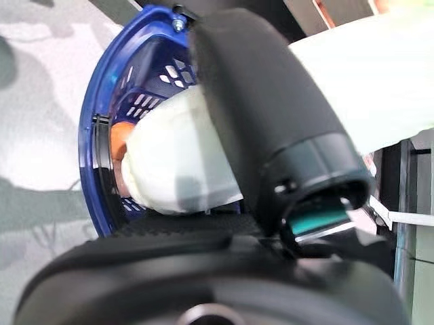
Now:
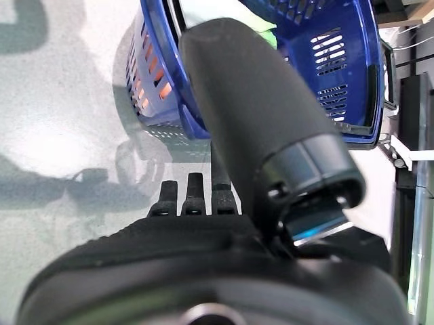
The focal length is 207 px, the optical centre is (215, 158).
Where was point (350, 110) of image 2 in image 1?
hidden
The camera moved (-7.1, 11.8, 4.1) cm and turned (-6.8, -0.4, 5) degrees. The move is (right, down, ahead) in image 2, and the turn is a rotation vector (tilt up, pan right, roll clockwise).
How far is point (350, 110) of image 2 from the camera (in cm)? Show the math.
Match in image 1: hidden, so can't triangulate
Depth by eye ≈ 42.2 cm
